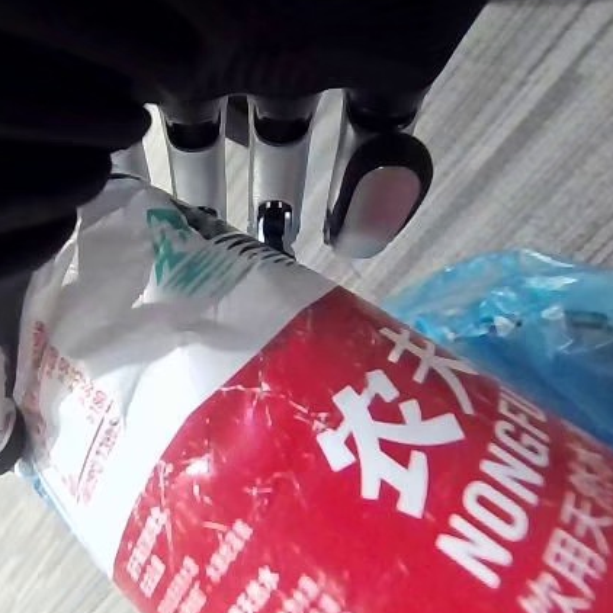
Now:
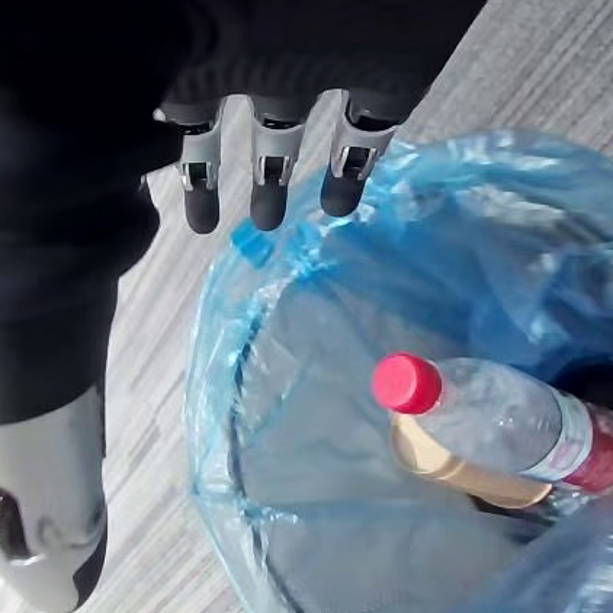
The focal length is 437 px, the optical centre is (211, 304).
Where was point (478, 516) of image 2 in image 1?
out of view
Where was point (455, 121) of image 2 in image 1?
[570, 213]
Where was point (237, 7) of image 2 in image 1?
on the gripper
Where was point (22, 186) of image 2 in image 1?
on the gripper
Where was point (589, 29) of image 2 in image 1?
out of view
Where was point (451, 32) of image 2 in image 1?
on the gripper
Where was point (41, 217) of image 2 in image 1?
on the gripper
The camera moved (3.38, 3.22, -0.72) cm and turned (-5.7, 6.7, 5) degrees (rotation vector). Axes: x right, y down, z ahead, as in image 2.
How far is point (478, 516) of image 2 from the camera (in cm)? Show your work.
In image 1: out of view, so can't triangulate
Depth by eye ≈ 30.1 cm
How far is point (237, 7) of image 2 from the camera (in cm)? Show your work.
In image 1: it moves with the camera, so can't triangulate
Depth by eye ≈ 4.7 cm
